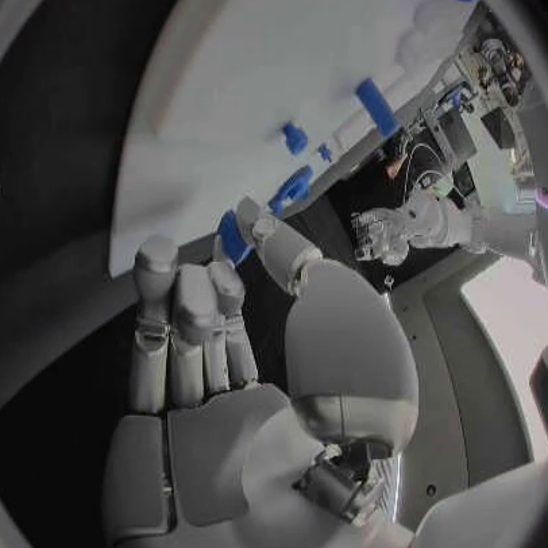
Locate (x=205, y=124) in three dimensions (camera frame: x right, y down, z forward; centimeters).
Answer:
(-2.7, -4.9, 6.2)

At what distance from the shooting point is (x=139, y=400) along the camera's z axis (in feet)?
0.200

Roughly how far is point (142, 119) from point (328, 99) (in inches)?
4.59

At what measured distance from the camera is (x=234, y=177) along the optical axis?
0.456 ft

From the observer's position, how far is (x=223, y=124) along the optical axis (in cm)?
6.9

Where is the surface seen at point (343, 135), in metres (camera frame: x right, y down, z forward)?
(0.089, -0.139, 0.197)

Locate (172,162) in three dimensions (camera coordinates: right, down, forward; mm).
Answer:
(-53, -48, 80)

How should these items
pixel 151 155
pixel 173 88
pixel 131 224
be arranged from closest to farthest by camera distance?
1. pixel 173 88
2. pixel 151 155
3. pixel 131 224

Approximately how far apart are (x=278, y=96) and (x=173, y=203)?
86mm

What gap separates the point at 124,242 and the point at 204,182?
67 millimetres

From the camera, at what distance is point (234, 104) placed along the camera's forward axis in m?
0.062

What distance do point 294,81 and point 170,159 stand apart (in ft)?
0.229

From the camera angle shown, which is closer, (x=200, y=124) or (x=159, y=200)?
(x=200, y=124)

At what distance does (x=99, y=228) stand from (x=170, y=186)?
5.0 cm

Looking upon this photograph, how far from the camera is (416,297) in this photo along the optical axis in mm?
2496

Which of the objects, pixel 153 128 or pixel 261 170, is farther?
pixel 261 170

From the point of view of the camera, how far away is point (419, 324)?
212.0cm

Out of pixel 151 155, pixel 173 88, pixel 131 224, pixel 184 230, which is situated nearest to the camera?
pixel 173 88

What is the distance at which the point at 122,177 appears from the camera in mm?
63

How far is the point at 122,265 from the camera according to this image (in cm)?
11.7

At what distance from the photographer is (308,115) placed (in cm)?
11.1
